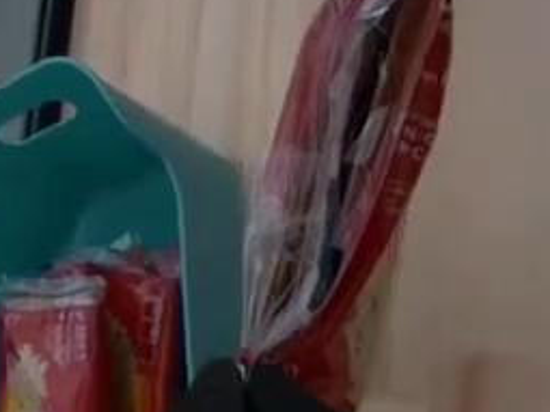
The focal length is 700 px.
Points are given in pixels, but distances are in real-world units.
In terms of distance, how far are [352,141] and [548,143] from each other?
227 mm

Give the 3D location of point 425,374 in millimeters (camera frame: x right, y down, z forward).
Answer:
(68, 76, 321)

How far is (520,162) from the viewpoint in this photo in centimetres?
31.6

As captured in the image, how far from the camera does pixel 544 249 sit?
0.994 feet

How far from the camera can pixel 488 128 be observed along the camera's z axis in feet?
1.075

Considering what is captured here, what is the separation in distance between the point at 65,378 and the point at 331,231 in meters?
0.251

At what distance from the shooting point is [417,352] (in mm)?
325

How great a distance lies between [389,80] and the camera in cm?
10.9

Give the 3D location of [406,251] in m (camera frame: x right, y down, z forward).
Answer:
(0.061, 0.022, 0.340)

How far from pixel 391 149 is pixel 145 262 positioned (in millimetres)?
261

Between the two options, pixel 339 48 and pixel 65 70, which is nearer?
pixel 339 48

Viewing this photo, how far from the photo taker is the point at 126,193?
0.439 meters

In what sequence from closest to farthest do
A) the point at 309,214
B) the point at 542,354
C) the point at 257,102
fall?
the point at 309,214 → the point at 542,354 → the point at 257,102

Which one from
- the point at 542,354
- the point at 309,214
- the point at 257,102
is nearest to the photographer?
the point at 309,214

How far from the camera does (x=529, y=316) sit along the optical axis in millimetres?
301

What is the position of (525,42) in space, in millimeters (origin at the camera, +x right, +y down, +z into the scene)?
(107, -70, 326)

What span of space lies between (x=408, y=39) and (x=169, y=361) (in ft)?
0.811

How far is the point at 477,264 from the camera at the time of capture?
318mm

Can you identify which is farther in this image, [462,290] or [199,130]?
[199,130]

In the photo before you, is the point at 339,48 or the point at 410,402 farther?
the point at 410,402

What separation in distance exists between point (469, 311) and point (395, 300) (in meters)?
0.035

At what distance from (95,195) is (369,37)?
355mm

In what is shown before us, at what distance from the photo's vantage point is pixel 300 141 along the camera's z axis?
11.2cm
